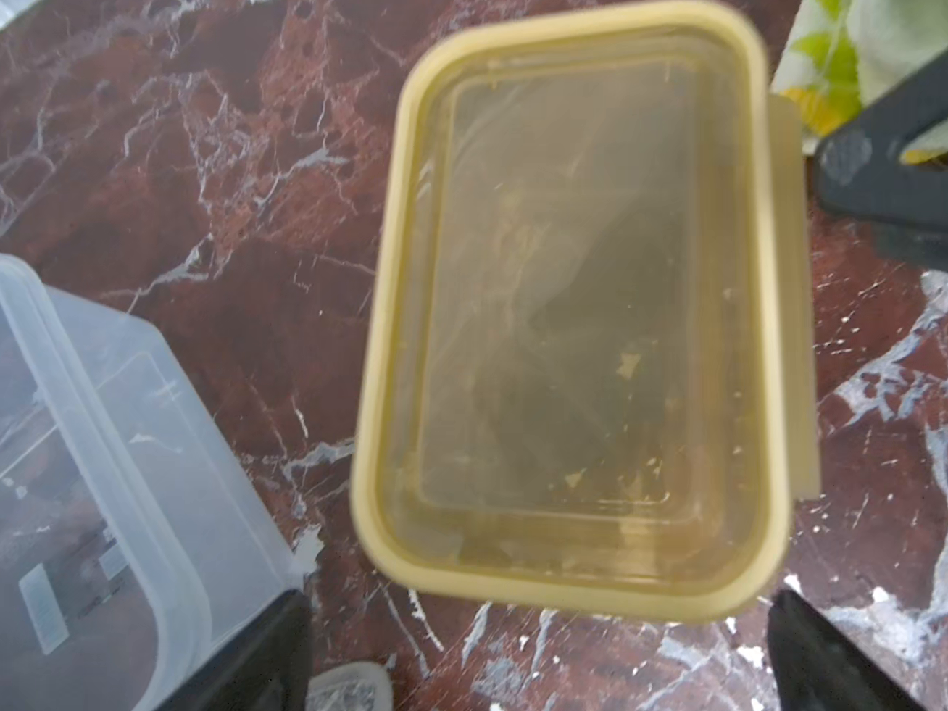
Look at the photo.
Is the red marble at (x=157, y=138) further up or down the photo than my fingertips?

In the photo, the red marble at (x=157, y=138) appears further up.

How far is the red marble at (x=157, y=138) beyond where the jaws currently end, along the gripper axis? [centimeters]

22.4cm from the fingertips.

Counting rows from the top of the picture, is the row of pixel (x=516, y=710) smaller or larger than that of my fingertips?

The row number is larger for pixel (x=516, y=710).

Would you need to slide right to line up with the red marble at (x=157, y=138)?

no

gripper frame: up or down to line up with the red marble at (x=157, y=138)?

You'd move up.

